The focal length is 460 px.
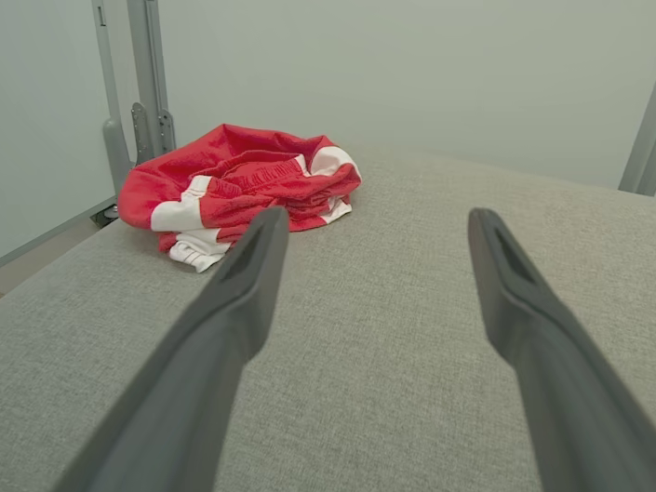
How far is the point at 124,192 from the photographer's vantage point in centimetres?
39.6

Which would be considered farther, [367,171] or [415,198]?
[367,171]

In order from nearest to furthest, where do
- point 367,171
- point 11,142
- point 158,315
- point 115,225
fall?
point 158,315
point 115,225
point 367,171
point 11,142

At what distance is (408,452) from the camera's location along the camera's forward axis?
0.808 ft

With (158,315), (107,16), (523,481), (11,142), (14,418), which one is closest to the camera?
(523,481)

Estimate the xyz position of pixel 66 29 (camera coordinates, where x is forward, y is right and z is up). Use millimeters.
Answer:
(794, -466, 387)

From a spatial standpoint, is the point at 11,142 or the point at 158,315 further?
the point at 11,142

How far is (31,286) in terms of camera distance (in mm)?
368

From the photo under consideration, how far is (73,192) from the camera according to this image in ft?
3.04

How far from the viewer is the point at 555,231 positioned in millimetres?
398

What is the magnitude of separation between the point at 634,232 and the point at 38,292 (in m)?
0.51

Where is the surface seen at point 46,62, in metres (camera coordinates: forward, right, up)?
(0.780, -0.489, 0.318)

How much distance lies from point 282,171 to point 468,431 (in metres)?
0.26

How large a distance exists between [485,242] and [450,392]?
198 mm

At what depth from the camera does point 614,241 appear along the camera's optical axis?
1.274 feet

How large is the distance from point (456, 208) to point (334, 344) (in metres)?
0.20

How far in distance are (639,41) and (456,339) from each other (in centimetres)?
67.2

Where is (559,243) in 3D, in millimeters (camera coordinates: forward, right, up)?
(382, 202, 2)

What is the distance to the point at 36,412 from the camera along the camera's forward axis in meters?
0.27

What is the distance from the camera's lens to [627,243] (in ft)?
1.27

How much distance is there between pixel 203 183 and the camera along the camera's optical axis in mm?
362

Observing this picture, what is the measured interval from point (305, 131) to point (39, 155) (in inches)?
19.48

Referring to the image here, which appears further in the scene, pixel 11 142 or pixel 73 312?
pixel 11 142
